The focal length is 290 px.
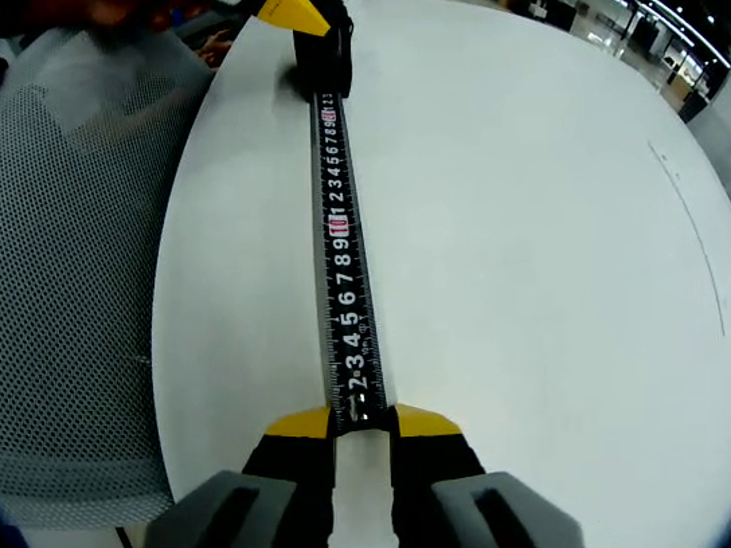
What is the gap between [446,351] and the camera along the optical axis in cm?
13.6

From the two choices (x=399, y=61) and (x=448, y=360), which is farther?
(x=399, y=61)

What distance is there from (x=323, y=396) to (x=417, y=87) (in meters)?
0.253

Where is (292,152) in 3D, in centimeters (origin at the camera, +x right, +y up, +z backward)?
(-5.2, 8.6, -18.4)

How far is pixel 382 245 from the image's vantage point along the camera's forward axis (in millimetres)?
157

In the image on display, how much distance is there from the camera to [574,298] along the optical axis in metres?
0.144

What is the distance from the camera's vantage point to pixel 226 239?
160mm

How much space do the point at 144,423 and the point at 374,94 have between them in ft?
0.993

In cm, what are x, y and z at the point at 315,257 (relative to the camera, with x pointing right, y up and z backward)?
(-2.7, 0.9, -15.3)

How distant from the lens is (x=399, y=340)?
139 mm

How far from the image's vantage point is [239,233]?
0.161m

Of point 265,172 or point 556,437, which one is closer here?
point 556,437

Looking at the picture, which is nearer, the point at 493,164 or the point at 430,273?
the point at 430,273

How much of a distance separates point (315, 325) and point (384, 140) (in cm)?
13.6

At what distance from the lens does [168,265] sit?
0.506 ft

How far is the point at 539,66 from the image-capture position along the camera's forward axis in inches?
10.14

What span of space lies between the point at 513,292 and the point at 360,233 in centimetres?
9.3
